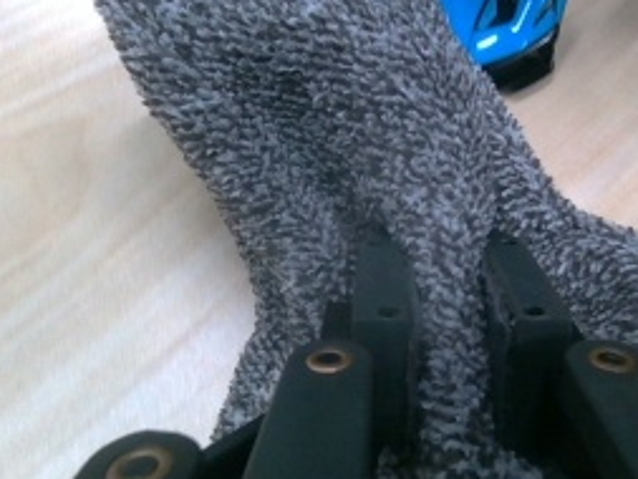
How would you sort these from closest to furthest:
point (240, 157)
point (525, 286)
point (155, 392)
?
point (525, 286) < point (240, 157) < point (155, 392)

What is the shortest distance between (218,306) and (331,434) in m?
0.07

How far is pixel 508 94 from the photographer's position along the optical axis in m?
0.15

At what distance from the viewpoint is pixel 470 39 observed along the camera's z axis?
13.9 centimetres

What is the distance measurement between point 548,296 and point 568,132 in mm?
97

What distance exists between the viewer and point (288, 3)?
90mm

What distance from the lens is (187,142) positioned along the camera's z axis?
3.85 inches

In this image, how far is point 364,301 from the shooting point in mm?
73

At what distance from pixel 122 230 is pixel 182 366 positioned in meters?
0.04

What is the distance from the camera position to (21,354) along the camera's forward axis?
12.3 centimetres

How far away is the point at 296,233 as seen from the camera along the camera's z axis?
0.09m

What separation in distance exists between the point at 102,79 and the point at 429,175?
107mm

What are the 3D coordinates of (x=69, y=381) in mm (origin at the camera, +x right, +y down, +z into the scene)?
(-51, 30, 121)

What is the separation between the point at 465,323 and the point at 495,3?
3.92 inches

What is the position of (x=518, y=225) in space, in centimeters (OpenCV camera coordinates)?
(3.3, -0.2, 8.7)

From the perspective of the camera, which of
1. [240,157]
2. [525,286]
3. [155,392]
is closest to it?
[525,286]

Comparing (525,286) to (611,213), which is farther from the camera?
(611,213)

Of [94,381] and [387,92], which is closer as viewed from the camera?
[387,92]

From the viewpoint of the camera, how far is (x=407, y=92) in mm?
86

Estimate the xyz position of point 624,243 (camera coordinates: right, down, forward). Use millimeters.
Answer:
(50, 1, 84)

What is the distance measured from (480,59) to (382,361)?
0.10 meters

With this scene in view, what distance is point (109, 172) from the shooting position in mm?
141

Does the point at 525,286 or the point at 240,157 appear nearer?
the point at 525,286
